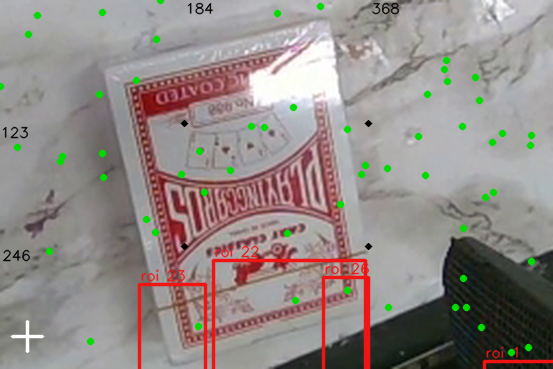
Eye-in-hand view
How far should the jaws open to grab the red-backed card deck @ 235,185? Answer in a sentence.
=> The width of the red-backed card deck @ 235,185 is 64 millimetres.
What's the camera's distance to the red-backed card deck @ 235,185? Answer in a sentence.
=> The camera sees the red-backed card deck @ 235,185 at a depth of 241 millimetres.
